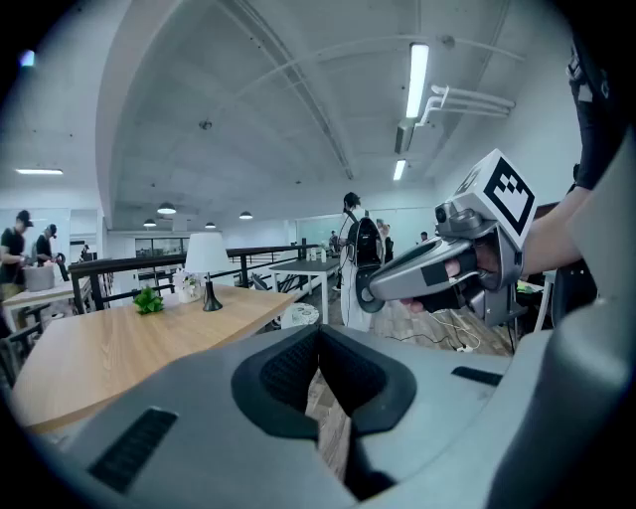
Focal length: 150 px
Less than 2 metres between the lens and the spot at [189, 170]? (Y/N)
N
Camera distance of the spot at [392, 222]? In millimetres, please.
5077 millimetres
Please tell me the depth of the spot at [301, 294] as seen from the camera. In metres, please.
2.954 metres
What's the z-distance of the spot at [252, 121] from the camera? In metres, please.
2.478 metres
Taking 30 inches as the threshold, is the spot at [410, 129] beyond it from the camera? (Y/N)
Y
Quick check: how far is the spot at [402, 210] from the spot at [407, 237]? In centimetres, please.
99.3 centimetres
